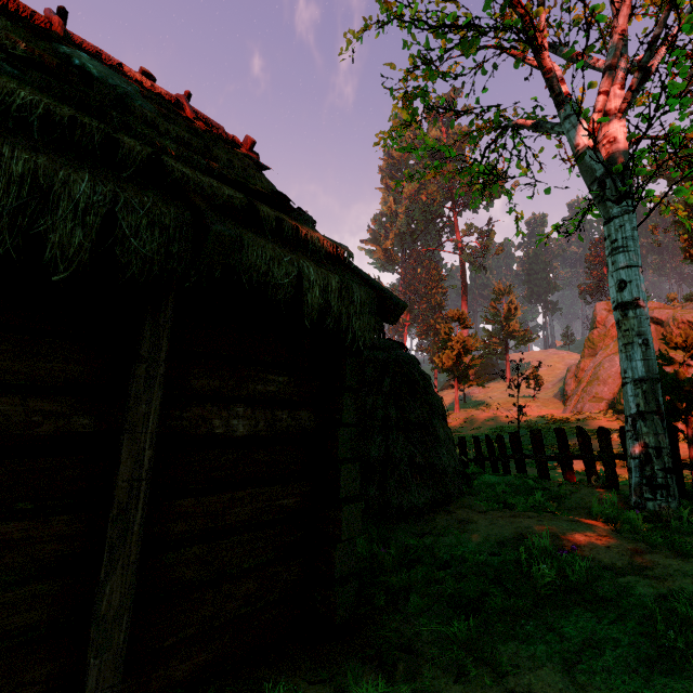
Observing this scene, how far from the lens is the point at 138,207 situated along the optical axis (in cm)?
228

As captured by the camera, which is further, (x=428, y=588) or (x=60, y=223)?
(x=428, y=588)

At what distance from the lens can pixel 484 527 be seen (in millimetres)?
4625

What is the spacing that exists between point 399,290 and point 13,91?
76917 mm

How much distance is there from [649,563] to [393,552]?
2.62 metres

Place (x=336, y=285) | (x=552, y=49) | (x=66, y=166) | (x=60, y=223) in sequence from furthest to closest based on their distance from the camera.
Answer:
(x=552, y=49) → (x=336, y=285) → (x=66, y=166) → (x=60, y=223)

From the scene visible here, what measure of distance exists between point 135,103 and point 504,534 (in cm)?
693

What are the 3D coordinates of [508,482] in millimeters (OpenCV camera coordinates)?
(3880, 3257, 8305)

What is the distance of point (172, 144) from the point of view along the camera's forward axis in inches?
150

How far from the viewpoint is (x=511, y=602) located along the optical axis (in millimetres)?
3182

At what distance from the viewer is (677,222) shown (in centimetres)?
3578

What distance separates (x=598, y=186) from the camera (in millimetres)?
6984

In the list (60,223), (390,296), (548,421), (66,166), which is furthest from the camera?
(548,421)

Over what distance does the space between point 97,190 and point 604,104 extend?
9.08 metres

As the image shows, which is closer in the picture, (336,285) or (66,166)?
(66,166)

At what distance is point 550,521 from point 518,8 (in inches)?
354

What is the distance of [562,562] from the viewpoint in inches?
134

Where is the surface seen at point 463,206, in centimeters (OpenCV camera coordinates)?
(2528, -3017, 7456)

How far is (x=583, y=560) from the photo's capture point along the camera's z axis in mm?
3691

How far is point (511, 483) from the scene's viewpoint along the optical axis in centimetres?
831

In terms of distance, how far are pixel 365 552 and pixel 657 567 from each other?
3.06 metres

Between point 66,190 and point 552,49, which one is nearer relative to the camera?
point 66,190

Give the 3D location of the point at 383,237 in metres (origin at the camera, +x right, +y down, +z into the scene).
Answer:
(8.18, -23.83, 75.88)
